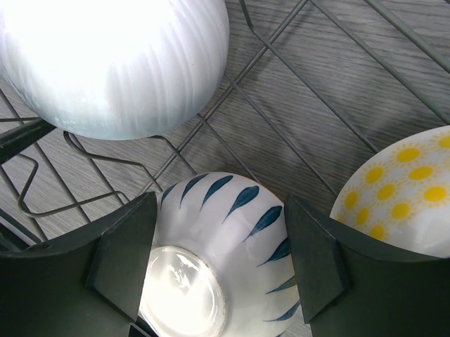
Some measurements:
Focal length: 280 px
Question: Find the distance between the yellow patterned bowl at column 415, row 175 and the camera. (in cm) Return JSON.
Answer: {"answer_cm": 10.3}

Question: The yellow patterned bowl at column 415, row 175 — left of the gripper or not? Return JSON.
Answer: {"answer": false}

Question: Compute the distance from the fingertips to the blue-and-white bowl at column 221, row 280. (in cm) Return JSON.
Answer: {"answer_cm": 4.1}

